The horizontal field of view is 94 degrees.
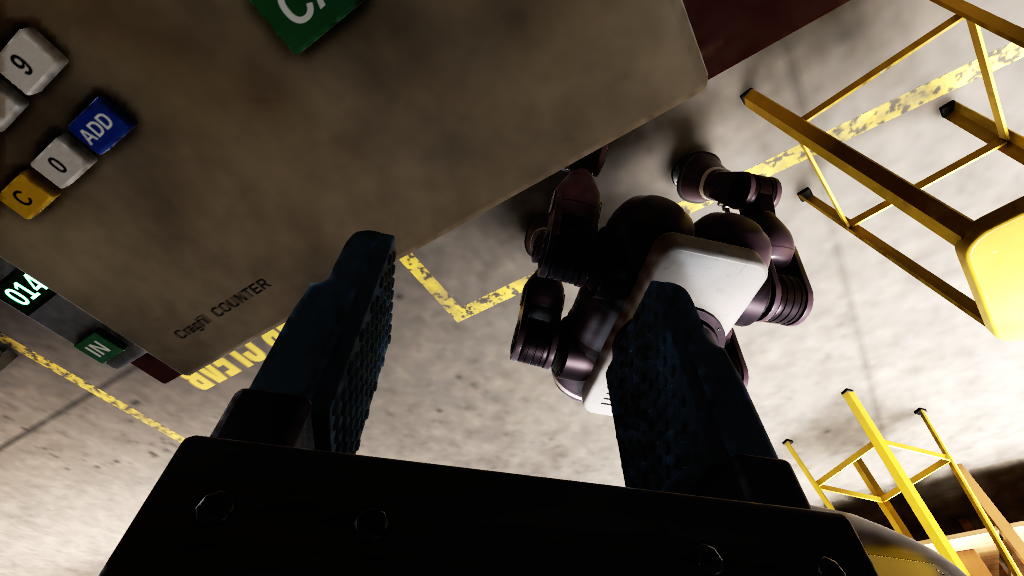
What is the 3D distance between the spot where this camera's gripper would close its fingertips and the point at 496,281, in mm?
1399

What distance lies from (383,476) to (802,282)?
992 millimetres

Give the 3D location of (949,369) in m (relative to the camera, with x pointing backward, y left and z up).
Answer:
(-1.737, -1.596, -0.297)

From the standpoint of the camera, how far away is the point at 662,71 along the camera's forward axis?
0.671 feet

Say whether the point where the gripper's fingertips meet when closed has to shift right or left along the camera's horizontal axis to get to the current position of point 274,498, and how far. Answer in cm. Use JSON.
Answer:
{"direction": "left", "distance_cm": 2.9}

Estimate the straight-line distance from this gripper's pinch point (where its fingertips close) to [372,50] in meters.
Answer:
0.141

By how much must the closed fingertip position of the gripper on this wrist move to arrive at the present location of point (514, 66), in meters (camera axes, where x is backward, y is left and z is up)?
(-0.073, -0.001, 0.102)

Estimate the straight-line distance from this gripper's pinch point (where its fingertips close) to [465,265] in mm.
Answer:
1371

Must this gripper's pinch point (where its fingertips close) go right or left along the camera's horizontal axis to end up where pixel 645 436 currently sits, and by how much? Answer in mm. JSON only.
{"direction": "right", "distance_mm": 31}

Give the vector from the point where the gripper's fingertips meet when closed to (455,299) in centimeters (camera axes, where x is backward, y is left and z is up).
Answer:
(-144.8, 18.7, -3.2)

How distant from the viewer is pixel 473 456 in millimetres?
2152

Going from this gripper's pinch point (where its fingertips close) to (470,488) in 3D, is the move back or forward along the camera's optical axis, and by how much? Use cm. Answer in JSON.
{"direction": "back", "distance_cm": 6.8}

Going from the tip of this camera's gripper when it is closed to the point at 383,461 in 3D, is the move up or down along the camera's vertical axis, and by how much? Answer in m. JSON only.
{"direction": "down", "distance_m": 0.017}

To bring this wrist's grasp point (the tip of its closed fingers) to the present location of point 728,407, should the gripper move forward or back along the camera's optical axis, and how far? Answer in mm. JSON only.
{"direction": "back", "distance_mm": 39}

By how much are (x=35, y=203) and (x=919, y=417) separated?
257.7 centimetres

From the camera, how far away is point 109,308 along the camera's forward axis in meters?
0.297

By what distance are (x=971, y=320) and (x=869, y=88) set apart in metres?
1.001

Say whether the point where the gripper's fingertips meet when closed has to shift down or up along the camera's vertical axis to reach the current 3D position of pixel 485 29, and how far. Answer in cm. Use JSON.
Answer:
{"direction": "up", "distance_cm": 11.3}

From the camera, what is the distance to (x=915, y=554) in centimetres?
45.8

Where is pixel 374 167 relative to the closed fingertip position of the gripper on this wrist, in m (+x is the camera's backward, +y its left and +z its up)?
(-0.104, 0.068, 0.066)
